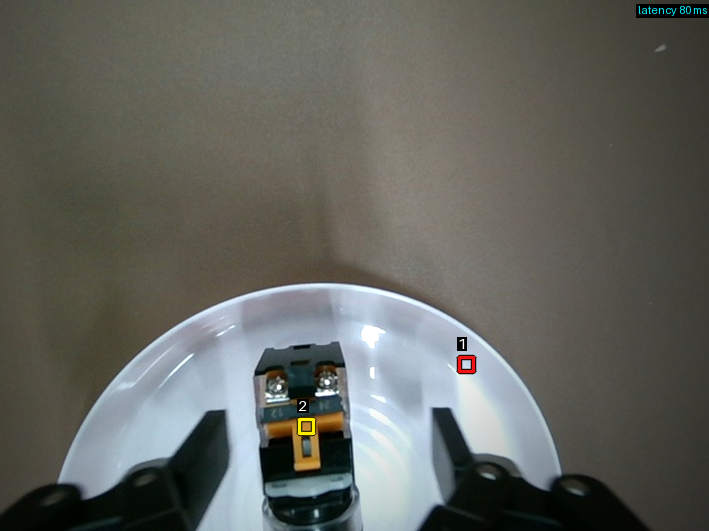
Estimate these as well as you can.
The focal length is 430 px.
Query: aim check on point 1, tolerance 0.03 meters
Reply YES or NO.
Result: NO
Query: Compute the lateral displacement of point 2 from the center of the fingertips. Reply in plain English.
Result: With respect to the gripper tips, the lateral displacement of point 2 is 0.005 meters to the left.
